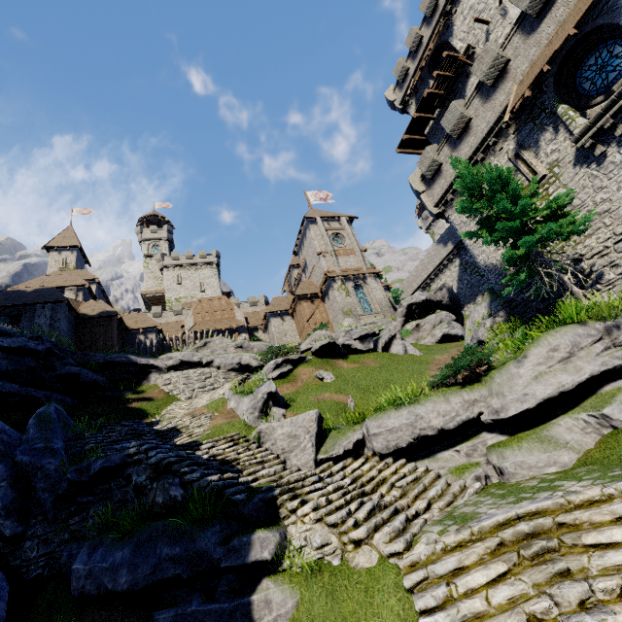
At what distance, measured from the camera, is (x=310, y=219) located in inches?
1506

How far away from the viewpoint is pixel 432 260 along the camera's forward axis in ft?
135

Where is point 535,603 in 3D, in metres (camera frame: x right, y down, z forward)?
(2.94, 3.81, 4.06)

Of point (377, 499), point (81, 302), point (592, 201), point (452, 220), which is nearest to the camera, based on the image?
point (377, 499)

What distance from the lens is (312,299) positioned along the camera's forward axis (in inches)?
1391

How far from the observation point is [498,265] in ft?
61.9

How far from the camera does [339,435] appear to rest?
10.2m

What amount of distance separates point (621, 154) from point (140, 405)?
2731cm

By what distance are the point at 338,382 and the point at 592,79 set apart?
18567mm

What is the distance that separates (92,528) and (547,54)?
24.6 metres

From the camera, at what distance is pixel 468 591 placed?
4512 millimetres

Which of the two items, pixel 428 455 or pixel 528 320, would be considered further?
pixel 528 320

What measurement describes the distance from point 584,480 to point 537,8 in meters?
20.4

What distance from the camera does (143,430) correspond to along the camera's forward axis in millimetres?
12820

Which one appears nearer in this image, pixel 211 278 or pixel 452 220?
pixel 452 220

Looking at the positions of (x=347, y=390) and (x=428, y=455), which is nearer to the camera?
(x=428, y=455)

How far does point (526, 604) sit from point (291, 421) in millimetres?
7534

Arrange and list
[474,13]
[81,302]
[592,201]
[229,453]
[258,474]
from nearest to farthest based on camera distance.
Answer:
[258,474] < [229,453] < [592,201] < [474,13] < [81,302]

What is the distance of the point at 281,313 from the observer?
3703 centimetres

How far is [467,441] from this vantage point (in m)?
8.82

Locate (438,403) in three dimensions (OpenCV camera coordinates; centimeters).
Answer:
(372, 270, 906)

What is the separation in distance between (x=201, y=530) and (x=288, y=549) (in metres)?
1.82

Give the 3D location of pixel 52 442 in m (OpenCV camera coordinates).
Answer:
(-8.69, 4.44, 10.48)
